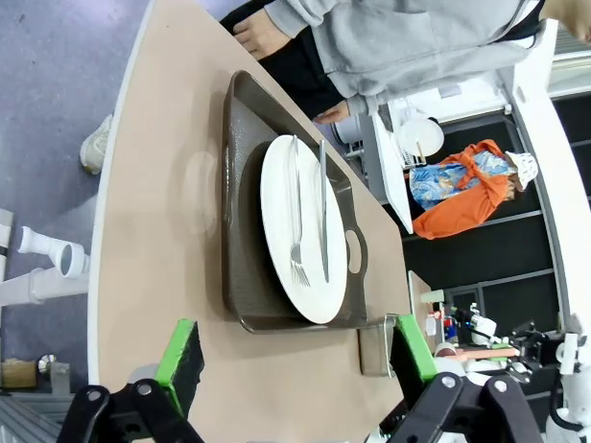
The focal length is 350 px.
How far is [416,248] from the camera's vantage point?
16.621 ft

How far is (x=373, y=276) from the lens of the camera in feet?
2.657

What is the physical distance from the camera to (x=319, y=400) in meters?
0.440

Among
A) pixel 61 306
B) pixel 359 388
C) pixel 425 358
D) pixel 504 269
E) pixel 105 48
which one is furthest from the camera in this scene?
pixel 504 269

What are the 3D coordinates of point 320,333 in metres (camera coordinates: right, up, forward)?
(0.037, -0.162, 0.487)

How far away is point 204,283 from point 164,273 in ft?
0.155

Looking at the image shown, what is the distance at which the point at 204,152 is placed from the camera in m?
0.331

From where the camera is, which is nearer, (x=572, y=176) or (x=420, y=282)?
(x=420, y=282)

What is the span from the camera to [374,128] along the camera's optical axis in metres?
1.417

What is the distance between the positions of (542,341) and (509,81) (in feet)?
14.035

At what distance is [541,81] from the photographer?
3.494m

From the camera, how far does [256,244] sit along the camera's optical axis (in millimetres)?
372

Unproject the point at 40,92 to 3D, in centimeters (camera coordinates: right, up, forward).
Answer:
(-88.7, 45.8, 92.6)

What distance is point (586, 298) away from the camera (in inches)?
130.90

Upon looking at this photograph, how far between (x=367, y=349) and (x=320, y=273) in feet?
0.722

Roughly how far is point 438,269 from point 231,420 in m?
5.100

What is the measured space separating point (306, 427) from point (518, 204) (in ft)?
16.860

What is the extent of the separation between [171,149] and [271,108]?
0.597 ft

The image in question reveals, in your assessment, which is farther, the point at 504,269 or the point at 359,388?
the point at 504,269

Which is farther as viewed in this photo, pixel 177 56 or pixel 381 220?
pixel 381 220

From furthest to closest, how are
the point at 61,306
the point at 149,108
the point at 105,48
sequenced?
1. the point at 105,48
2. the point at 61,306
3. the point at 149,108

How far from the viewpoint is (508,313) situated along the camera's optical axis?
418.0 centimetres

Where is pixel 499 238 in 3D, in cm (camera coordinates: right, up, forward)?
(294.4, -22.8, 443.6)
